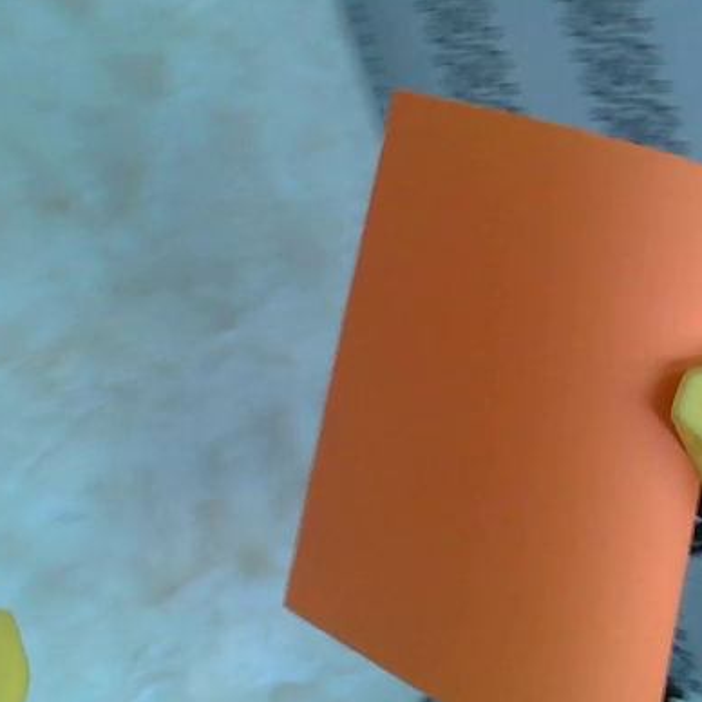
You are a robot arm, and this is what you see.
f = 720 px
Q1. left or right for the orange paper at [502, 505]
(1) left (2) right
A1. 2

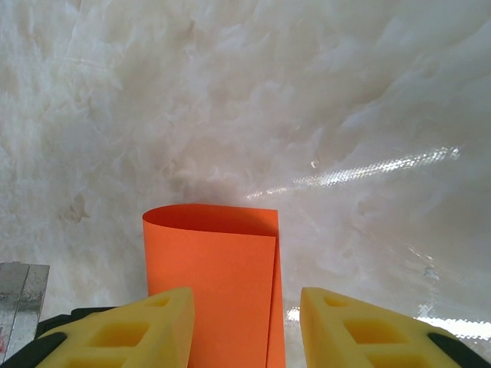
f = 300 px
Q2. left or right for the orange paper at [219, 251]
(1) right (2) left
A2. 2

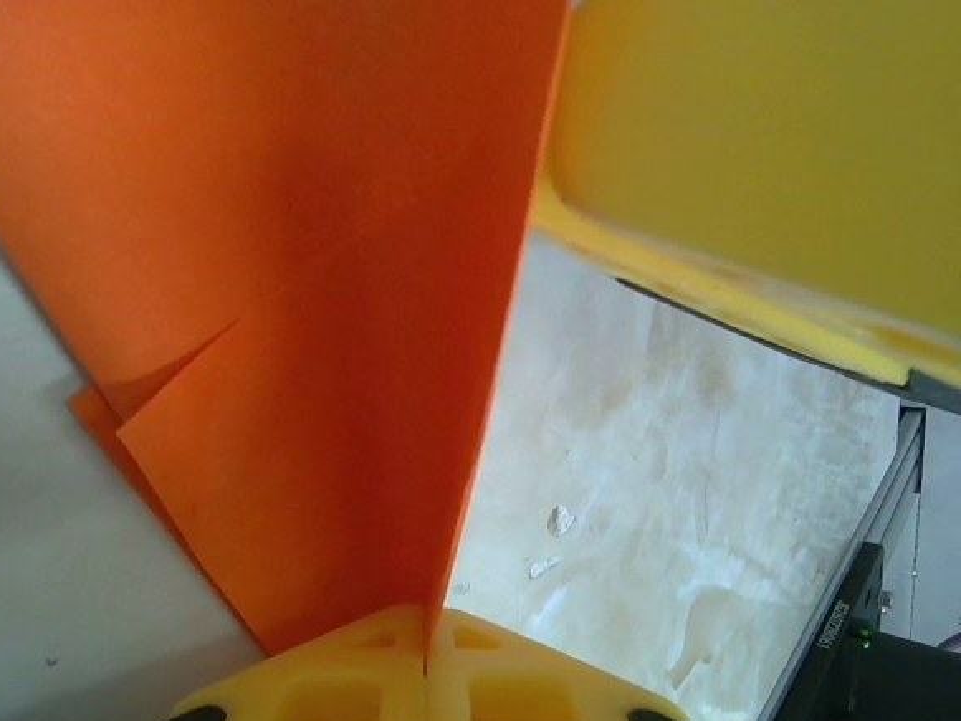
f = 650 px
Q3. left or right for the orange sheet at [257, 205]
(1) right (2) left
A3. 2

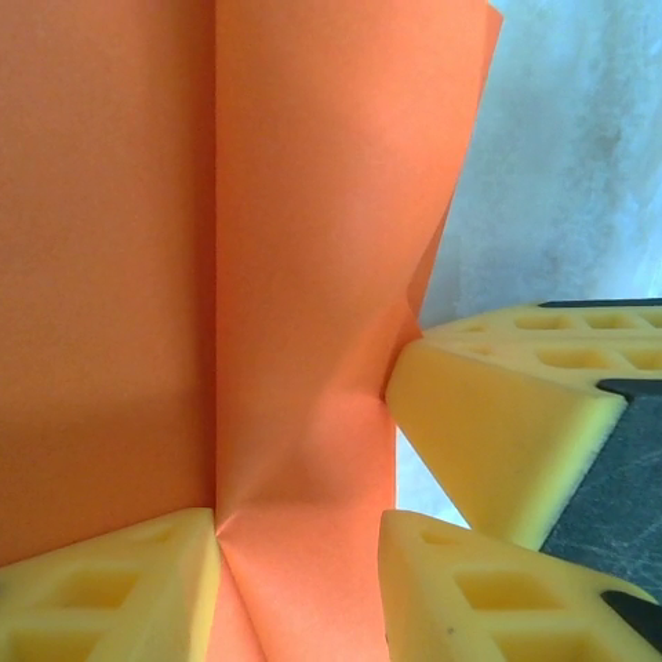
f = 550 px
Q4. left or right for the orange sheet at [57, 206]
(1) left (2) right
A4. 1

